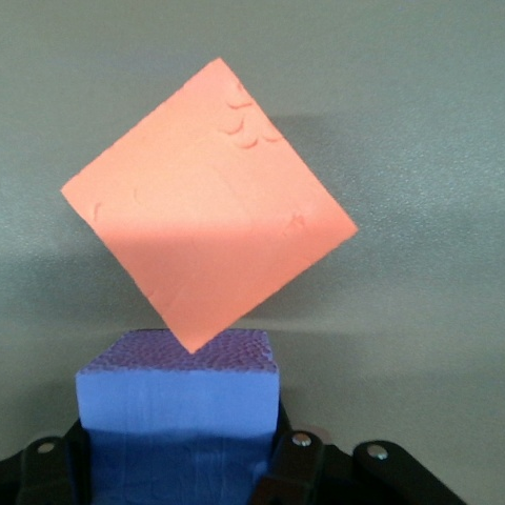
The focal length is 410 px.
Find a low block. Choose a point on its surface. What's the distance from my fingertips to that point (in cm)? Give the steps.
Where the fingertips would meet: pixel (189, 402), depth ≈ 16.4 cm
Low block: pixel (177, 422), depth ≈ 11.8 cm
Ahead = object depth - fingertip depth = 11.8 - 16.4 = -4.6 cm
Right of the fingertips ≈ 0.0 cm
Down from the fingertips ≈ -1.1 cm
Total distance = sqrt(ahead^2 + right^2 + down^2) = sqrt((-4.6)^2 + 0.0^2 + (-1.1)^2) = 4.7 cm
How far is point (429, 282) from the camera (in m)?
0.163
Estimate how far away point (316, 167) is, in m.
0.166
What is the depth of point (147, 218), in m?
0.114
